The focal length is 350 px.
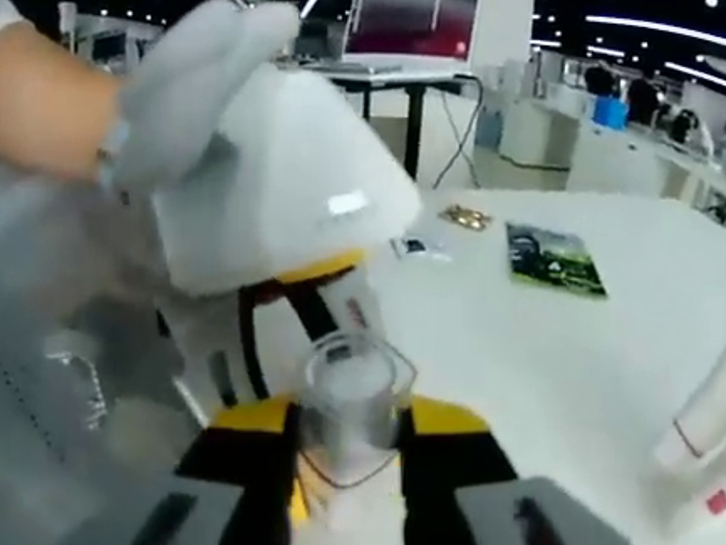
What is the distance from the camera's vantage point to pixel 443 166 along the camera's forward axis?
2.039 meters

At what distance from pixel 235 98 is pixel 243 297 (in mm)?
76

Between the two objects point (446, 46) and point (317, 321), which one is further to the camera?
point (446, 46)

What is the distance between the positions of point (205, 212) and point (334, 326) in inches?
3.40

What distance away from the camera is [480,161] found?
3359 millimetres

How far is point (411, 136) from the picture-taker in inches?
30.82

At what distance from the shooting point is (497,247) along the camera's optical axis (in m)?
0.401

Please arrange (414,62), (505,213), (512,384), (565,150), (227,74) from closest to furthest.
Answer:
(227,74)
(512,384)
(505,213)
(414,62)
(565,150)

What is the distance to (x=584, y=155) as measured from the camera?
2.445 meters

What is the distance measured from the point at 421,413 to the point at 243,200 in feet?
0.245

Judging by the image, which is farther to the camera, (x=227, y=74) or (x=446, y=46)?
(x=446, y=46)

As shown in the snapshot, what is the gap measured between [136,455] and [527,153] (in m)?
3.844

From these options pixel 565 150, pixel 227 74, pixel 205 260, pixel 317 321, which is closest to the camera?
pixel 227 74

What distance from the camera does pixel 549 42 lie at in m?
3.925

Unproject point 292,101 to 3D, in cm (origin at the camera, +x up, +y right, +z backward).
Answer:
(3.9, -1.6, -7.3)

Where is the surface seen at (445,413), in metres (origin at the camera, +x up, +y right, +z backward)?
(-0.041, 0.024, -0.095)

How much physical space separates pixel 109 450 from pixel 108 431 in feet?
0.047

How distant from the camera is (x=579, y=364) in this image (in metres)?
0.247

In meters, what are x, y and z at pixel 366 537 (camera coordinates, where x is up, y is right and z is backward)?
(-0.137, 0.004, -0.143)

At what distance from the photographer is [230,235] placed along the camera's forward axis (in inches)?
3.06

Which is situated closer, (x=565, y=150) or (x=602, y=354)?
(x=602, y=354)

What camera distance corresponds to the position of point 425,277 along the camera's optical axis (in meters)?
0.341
